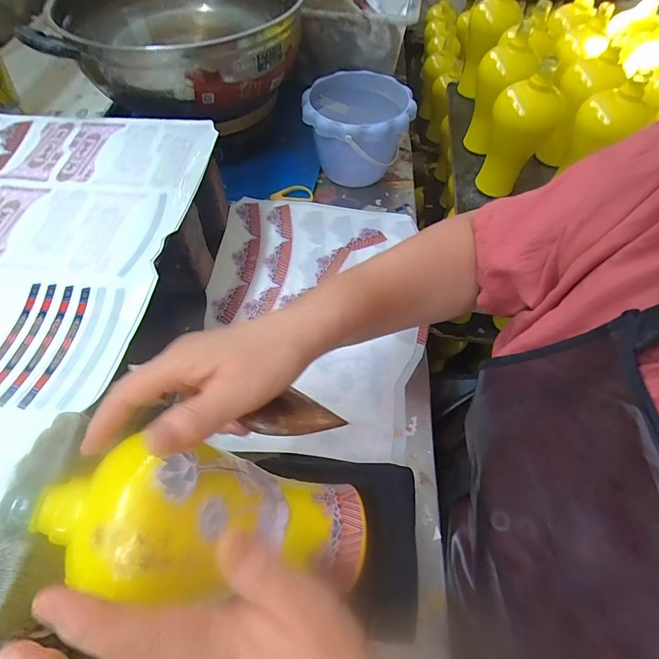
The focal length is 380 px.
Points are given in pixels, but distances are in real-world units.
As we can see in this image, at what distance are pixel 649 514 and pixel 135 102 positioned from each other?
2.043 ft

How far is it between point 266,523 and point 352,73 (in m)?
0.609

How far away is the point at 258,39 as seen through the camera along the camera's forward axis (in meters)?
0.480

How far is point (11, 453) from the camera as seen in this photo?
264mm

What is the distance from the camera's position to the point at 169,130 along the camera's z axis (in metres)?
0.449

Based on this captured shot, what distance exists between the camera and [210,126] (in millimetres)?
446

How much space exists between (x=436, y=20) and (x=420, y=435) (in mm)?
1795

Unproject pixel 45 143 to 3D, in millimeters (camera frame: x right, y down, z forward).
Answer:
(-328, -215, 441)

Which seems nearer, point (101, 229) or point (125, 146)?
point (101, 229)

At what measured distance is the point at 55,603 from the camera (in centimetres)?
14.6

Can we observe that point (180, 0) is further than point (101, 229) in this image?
Yes

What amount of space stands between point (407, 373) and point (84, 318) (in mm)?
320

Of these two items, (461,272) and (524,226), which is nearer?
(524,226)

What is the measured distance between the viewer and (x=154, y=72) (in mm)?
447

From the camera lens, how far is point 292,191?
1.886 feet

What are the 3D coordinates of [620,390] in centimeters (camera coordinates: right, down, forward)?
(14.4, 3.0, 18.9)

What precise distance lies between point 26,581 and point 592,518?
0.302m

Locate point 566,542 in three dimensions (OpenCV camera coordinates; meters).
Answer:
(0.130, 0.117, 0.209)

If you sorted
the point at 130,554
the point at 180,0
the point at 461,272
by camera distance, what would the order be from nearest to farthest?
1. the point at 130,554
2. the point at 461,272
3. the point at 180,0

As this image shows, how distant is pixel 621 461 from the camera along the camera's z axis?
0.190 metres

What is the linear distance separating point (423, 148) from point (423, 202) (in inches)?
6.68

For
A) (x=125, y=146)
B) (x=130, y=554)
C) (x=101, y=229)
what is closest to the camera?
(x=130, y=554)

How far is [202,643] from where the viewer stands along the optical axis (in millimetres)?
165
